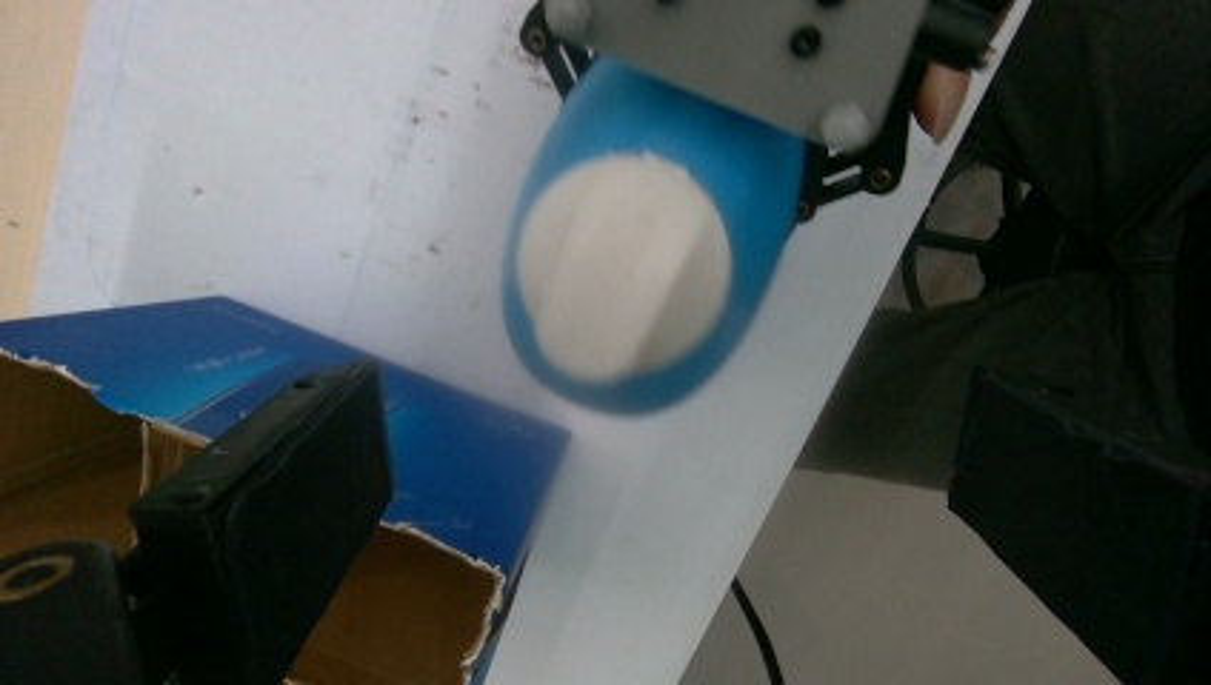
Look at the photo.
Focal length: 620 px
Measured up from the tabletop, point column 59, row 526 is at 12.5 cm.
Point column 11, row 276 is 0.0 cm above the tabletop.
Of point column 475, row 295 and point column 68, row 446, point column 475, row 295 is lower.
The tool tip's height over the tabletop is 26.6 cm.
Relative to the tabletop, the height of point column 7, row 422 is 11.7 cm.
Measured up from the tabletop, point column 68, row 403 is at 8.7 cm.
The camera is 37.6 cm above the tabletop.
